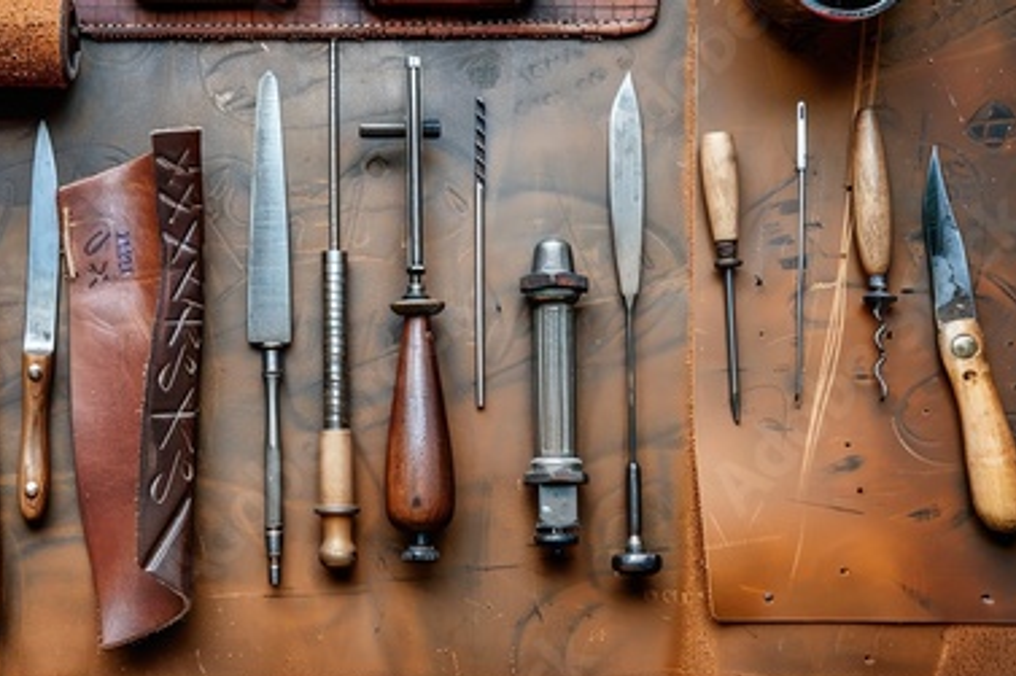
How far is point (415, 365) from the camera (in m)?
0.528
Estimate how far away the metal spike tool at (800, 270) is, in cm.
54.5
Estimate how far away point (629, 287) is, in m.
0.548
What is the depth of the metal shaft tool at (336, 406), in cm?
53.8
